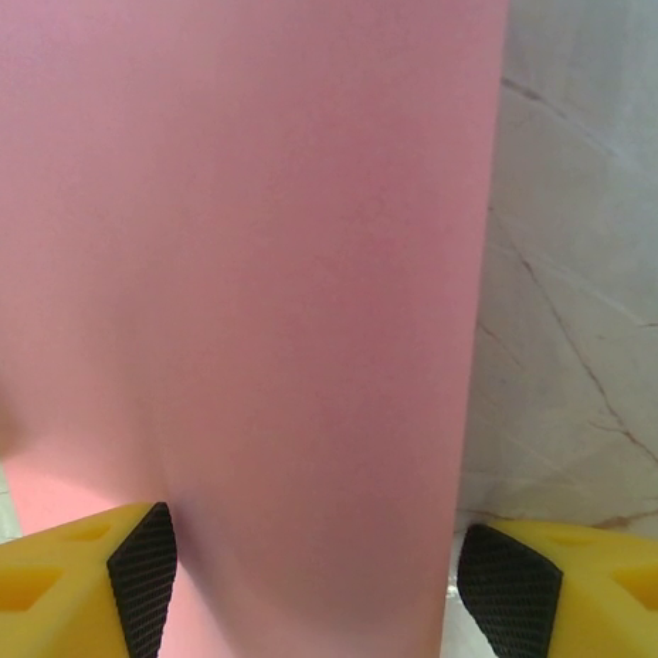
### Q: lateral offset of the paper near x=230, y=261 from the end effector's fingertips. Report lengths in mm.
13 millimetres left.

